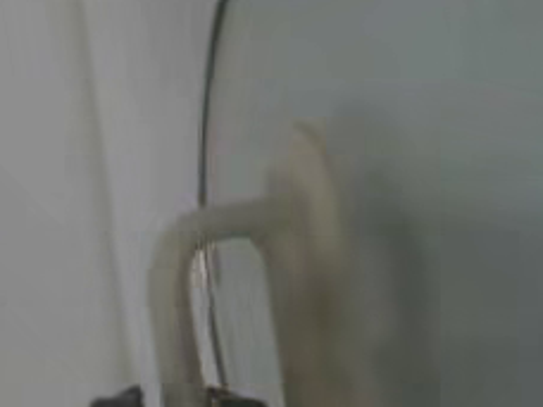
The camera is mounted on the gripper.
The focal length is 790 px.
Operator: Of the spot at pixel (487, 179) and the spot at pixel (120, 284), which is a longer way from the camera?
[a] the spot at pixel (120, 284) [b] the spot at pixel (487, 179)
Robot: a
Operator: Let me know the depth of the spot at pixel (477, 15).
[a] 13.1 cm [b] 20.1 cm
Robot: b
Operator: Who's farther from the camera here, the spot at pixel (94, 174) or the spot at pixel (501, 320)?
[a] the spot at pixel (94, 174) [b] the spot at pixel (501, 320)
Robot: a
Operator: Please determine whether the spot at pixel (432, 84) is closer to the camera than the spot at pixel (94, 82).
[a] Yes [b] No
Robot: a
